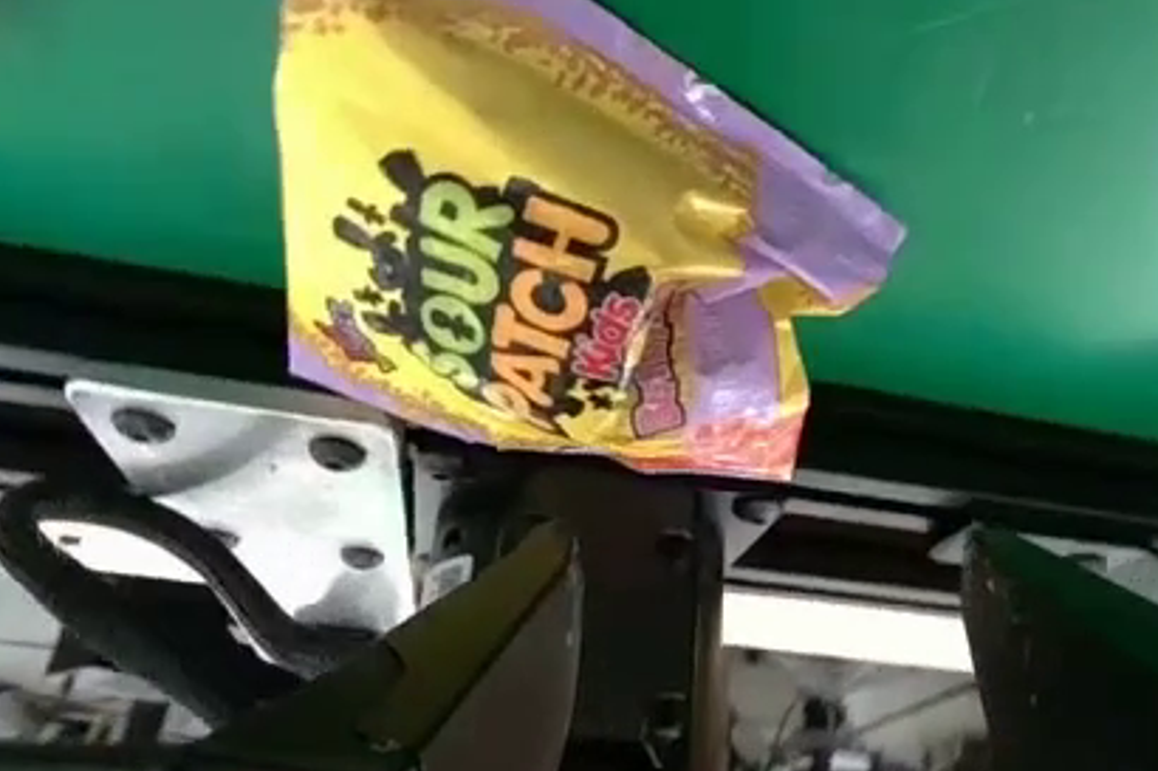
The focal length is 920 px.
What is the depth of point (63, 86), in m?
0.113
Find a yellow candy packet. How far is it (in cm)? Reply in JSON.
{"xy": [529, 227], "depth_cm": 10.2}
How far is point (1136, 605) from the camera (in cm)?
8.3
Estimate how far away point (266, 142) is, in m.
0.121
